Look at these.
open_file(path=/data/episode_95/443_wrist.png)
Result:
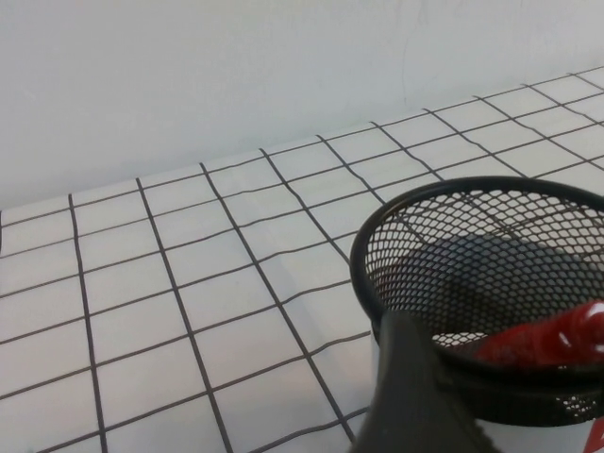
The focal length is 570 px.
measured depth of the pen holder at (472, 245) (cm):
21.1
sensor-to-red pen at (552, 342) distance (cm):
11.8
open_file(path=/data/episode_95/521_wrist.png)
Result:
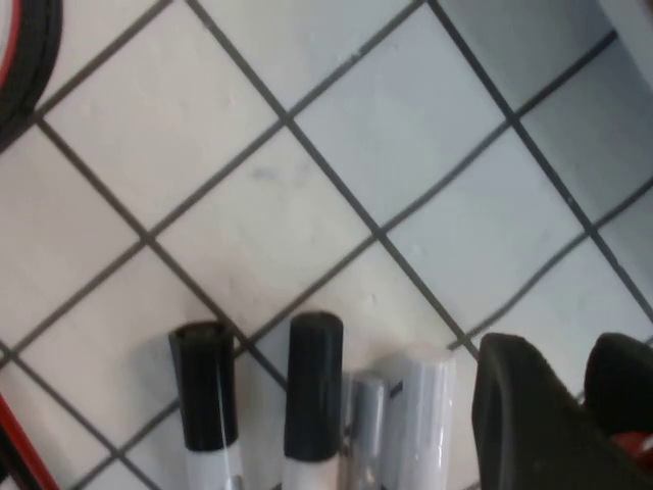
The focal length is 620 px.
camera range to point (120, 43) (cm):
15.2
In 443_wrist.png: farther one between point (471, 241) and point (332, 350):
point (332, 350)
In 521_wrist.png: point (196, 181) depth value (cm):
16.1
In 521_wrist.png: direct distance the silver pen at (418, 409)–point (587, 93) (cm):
9.6
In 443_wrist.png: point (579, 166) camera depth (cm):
38.9
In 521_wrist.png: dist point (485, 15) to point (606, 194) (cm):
5.9
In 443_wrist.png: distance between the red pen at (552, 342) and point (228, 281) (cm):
22.5
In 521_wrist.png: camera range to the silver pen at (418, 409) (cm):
16.6
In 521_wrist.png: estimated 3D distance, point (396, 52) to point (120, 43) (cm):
6.8
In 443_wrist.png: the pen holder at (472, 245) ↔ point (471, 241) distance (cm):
0.2
